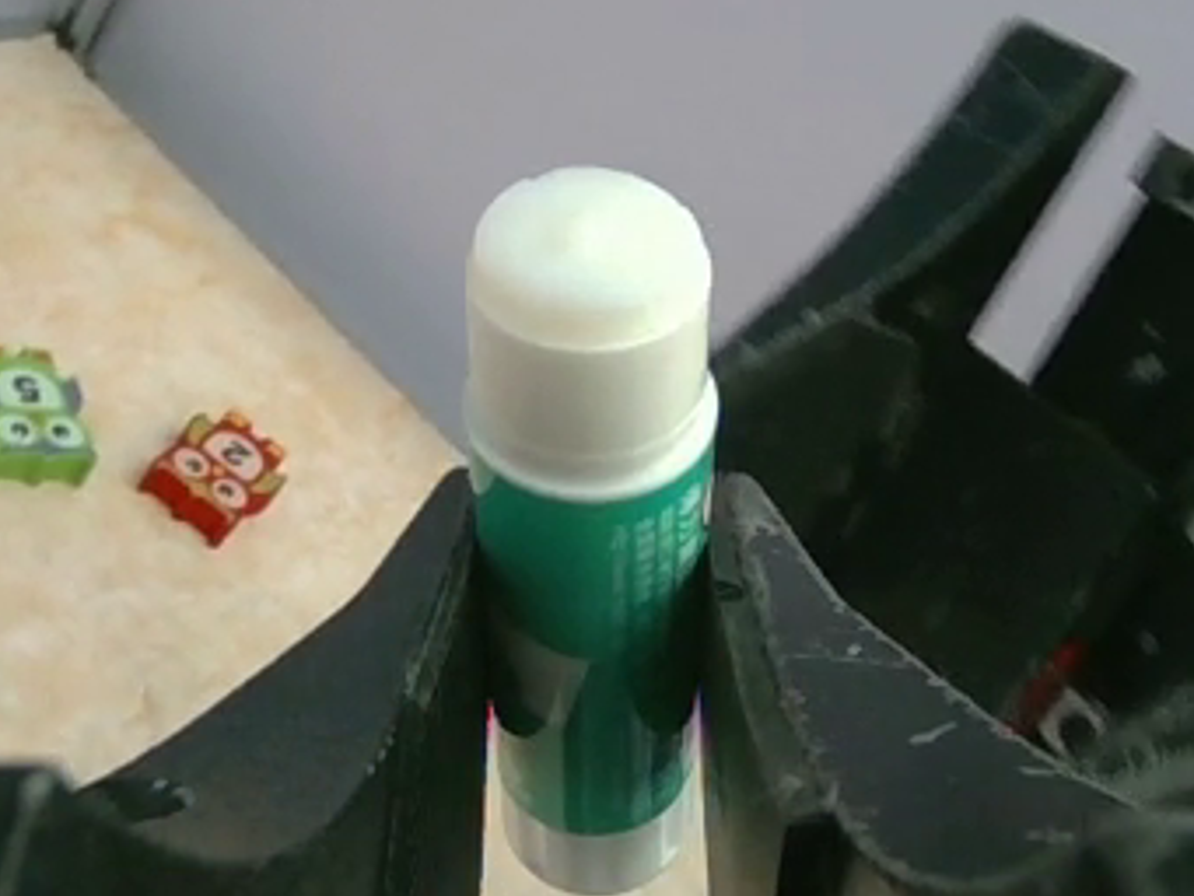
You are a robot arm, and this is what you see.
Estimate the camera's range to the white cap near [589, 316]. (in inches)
It's about 4.1 inches away.

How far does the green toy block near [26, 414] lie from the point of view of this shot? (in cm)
Maybe 68.1 centimeters.

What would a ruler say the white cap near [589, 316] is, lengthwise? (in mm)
Probably 24 millimeters.

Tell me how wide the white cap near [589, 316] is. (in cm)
About 1.7 centimeters.

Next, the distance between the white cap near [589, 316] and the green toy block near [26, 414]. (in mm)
I get 634 millimeters.

